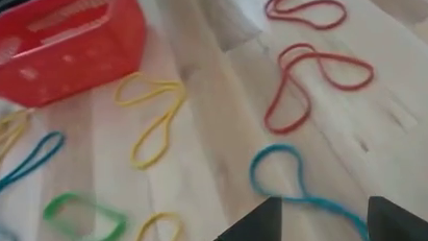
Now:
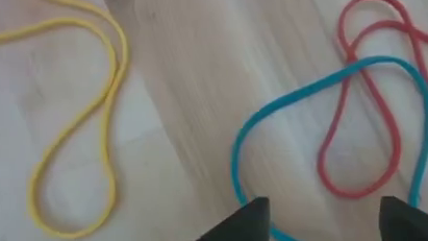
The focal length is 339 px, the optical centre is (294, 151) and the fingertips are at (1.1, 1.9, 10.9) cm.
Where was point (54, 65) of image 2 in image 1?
[155, 105]
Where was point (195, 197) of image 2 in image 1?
[201, 148]
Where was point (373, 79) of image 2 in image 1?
[297, 81]
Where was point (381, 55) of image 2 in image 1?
[301, 69]
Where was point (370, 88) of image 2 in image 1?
[295, 85]
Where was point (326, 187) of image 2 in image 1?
[268, 131]
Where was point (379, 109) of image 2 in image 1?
[301, 93]
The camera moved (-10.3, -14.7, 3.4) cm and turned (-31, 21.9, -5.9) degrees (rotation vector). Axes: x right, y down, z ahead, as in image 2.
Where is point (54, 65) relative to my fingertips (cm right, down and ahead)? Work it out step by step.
In image 1: (155, 105)
Lens distortion: small
Without the rotation = (155, 105) rotated by (31, -21.9, 5.9) degrees = (-113, -228)
Shift in y = -228 - 65 = -293 px
Pixels from centre = -228 - 151 = -379 px
Depth = (focal length · move down - pixels from centre · move ahead) / shift = (339 · (-14.7) - (-379) · 3.4) / (-293) = (-4983.3 - (-1288.6)) / (-293) = -3694.7 / (-293) = 12.6 cm
Right of the camera = (x - centre x) · depth / focal length = (54 - 294) · 12.6 / 339 = -8.9 cm
Down from the camera = (y - centre y) · depth / focal length = (65 - 151) · 12.6 / 339 = -3.2 cm
From the fingertips = (right, down, depth) - fingertips = (-8.9, -3.2, 12.6) - (1.1, 1.9, 10.9) = (-10.0, -5.1, 1.7) cm
Between the fingers? no
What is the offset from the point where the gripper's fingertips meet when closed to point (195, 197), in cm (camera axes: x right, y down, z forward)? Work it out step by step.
In image 1: (201, 148)
Lens distortion: small
Without the rotation = (201, 148) rotated by (31, -21.9, 5.9) degrees = (5, -112)
Shift in y = -112 - 197 = -309 px
Pixels from centre = -112 - 151 = -263 px
Depth = (focal length · move down - pixels from centre · move ahead) / shift = (339 · (-14.7) - (-263) · 3.4) / (-309) = (-4983.3 - (-894.2)) / (-309) = -4089.1 / (-309) = 13.2 cm
Right of the camera = (x - centre x) · depth / focal length = (195 - 294) · 13.2 / 339 = -3.9 cm
Down from the camera = (y - centre y) · depth / focal length = (197 - 151) · 13.2 / 339 = 1.8 cm
From the fingertips = (right, down, depth) - fingertips = (-3.9, 1.8, 13.2) - (1.1, 1.9, 10.9) = (-5.0, -0.1, 2.3) cm
Between the fingers? no
